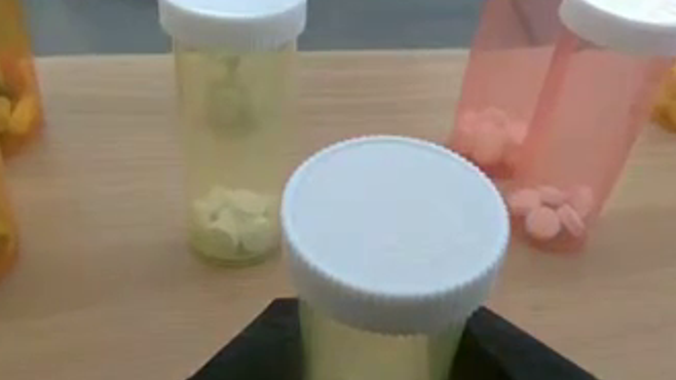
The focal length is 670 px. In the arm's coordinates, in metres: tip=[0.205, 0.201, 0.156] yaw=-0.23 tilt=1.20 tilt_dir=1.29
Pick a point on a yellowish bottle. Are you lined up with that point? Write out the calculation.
Yellowish bottle: at (391, 311)
Spot straight below the gripper: (366, 329)
Error right in the image ≈ -0.004 m
Error up in the image ≈ -0.022 m, after correcting for the viewing angle (in raw pixels, the point is above the landing spot)
Image right, in the arm's axes = (cos(yaw), sin(yaw)) = (cos(-0.23), sin(-0.23)) = (0.974, -0.228)
Image up, in the arm's axes = (-sin(yaw), cos(yaw)) = (0.228, 0.974)
Move = error right * image right + error up * image up = -0.004 * (0.974, -0.228) + (-0.022) * (0.228, 0.974) = (-0.009, -0.021) m
Goal = tip + move = (0.205, 0.201) + (-0.009, -0.021) = (0.196, 0.180) m
Distance to move = sqrt((-0.009)^2 + (-0.021)^2) = 0.023 m
Lined up (within 0.02 m)? 0.023 >= 0.02, so no
